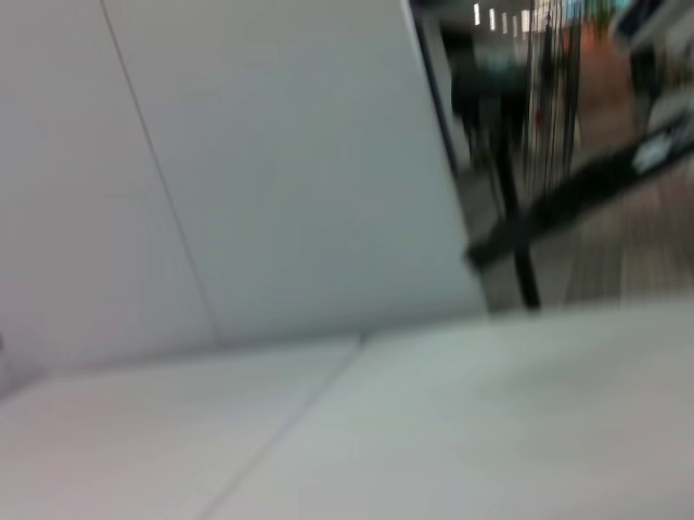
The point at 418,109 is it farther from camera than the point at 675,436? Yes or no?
Yes

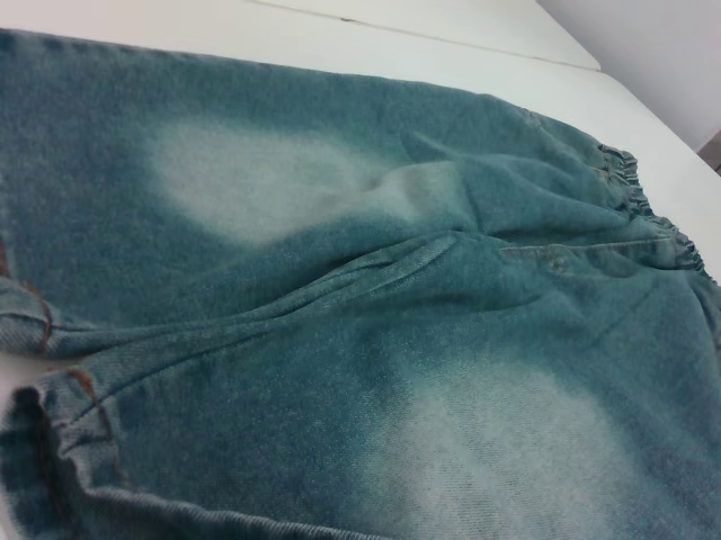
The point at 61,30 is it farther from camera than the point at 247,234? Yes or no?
Yes

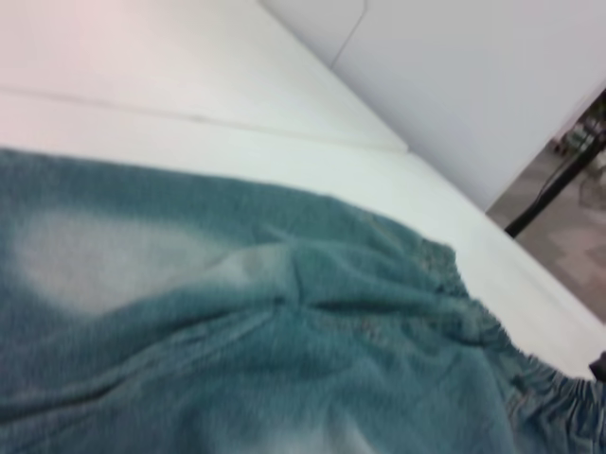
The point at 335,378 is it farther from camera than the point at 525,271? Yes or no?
No

